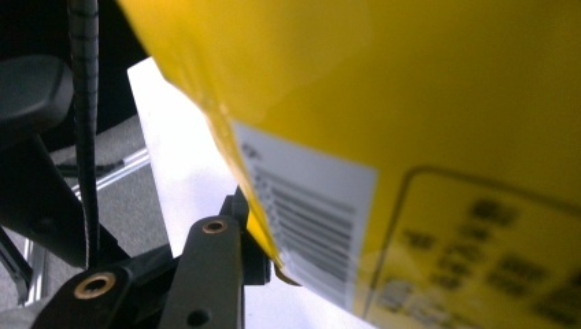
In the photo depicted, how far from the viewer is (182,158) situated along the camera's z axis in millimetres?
255

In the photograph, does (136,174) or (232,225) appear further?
(136,174)

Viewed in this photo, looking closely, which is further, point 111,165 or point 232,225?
point 111,165

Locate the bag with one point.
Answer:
(411,103)

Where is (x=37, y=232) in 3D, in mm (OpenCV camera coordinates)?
(-227, 61, 265)

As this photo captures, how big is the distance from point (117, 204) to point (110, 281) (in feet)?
4.031

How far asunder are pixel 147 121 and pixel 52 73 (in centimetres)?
9.8

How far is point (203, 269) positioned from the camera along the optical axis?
0.224ft

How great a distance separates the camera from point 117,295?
63mm

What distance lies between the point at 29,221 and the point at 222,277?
0.932 ft

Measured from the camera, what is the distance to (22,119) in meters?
0.181

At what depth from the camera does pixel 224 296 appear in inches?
2.42

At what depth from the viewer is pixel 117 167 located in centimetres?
120.2

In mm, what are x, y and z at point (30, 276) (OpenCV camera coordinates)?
(-850, 368, 971)

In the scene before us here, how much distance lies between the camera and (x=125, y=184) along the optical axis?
45.98 inches

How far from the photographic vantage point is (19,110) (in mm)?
181

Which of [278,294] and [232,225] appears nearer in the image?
[232,225]
